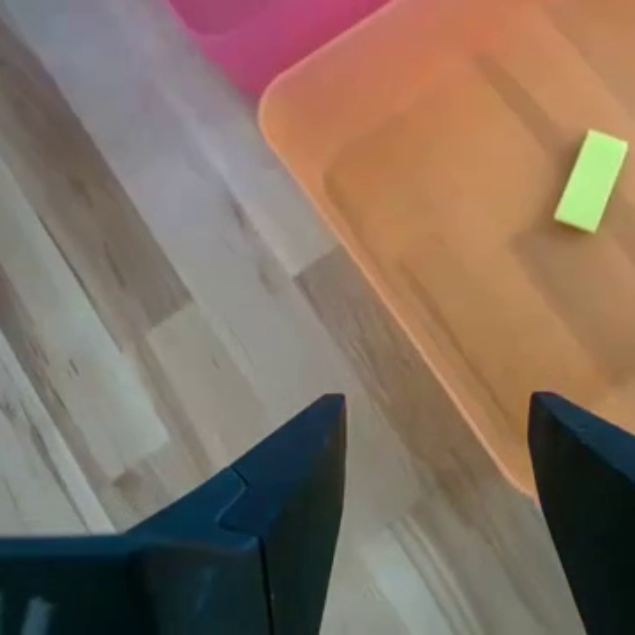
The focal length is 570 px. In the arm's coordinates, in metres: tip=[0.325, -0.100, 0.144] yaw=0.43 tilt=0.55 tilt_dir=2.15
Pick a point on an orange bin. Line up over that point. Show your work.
Orange bin: pixel (427, 120)
Going straight down, the gripper lands at: (445, 420)
Error right in the picture ≈ -0.006 m
Error up in the picture ≈ 0.145 m
Picture right, in the arm's axes = (cos(yaw), sin(yaw)) = (cos(0.43), sin(0.43)) = (0.909, 0.417)
Picture up, in the arm's axes = (-sin(yaw), cos(yaw)) = (-0.417, 0.909)
Move = error right × picture right + error up × picture up = -0.006 × (0.909, 0.417) + 0.145 × (-0.417, 0.909) = (-0.066, 0.129) m
Target = tip + move = (0.325, -0.100) + (-0.066, 0.129) = (0.259, 0.029) m
Length of the move = √((-0.066)² + 0.129²) = 0.145 m
Lined up before the move (within 0.02 m)? 0.145 ≥ 0.02, so no
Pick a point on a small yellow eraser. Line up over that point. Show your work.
Small yellow eraser: pixel (581, 209)
Going straight down, the gripper lands at: (445, 420)
Error right in the picture ≈ 0.063 m
Error up in the picture ≈ 0.095 m
Picture right, in the arm's axes = (cos(yaw), sin(yaw)) = (cos(0.43), sin(0.43)) = (0.909, 0.417)
Picture up, in the arm's axes = (-sin(yaw), cos(yaw)) = (-0.417, 0.909)
Move = error right × picture right + error up × picture up = 0.063 × (0.909, 0.417) + 0.095 × (-0.417, 0.909) = (0.018, 0.113) m
Target = tip + move = (0.325, -0.100) + (0.018, 0.113) = (0.343, 0.013) m
Length of the move = √(0.018² + 0.113²) = 0.114 m
Lined up before the move (within 0.02 m)? 0.114 ≥ 0.02, so no
